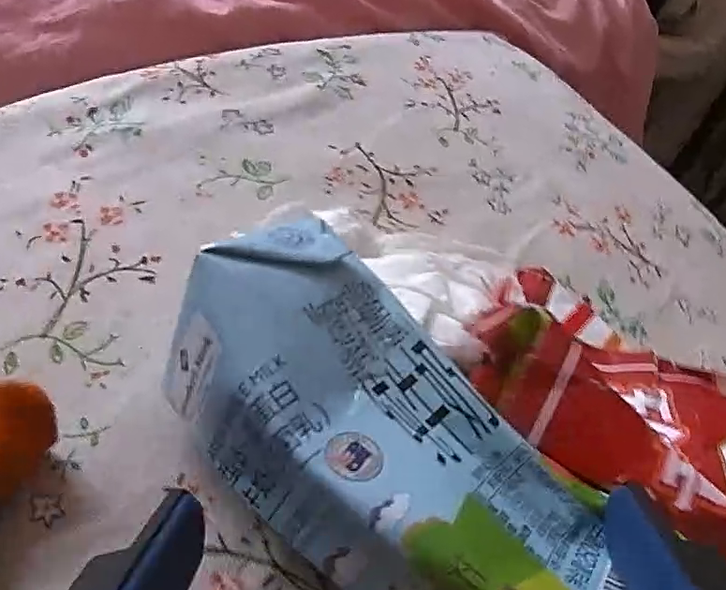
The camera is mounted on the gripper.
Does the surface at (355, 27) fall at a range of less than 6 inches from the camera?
nope

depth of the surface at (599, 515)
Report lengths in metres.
0.113

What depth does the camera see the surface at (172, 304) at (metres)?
0.166

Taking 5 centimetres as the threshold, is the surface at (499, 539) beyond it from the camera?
yep

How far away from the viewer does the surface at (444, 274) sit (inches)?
7.7

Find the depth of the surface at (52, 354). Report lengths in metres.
0.145

